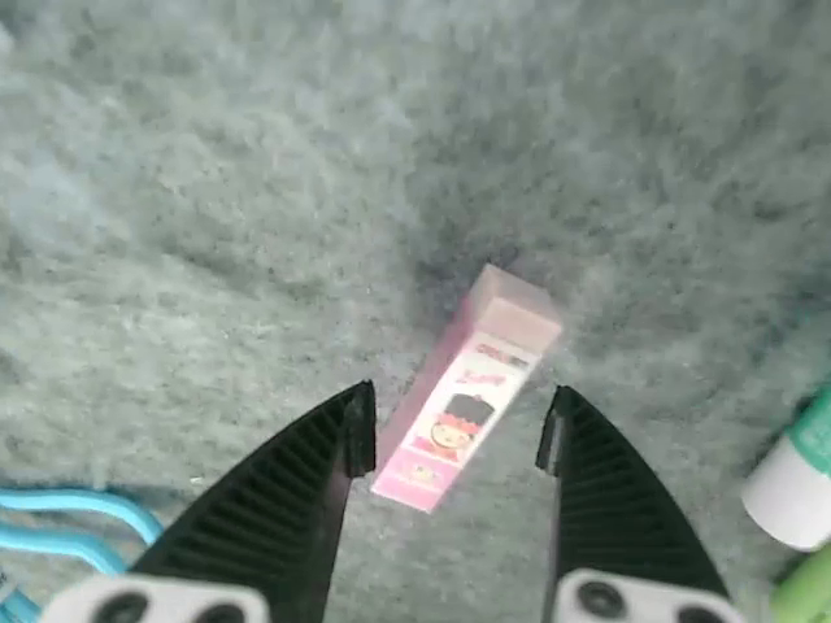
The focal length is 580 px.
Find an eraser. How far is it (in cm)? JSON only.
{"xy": [466, 388], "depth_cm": 12.3}
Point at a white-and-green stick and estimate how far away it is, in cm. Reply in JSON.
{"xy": [790, 488], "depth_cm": 14.1}
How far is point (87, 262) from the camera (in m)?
0.128
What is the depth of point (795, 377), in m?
0.137
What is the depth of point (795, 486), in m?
0.140
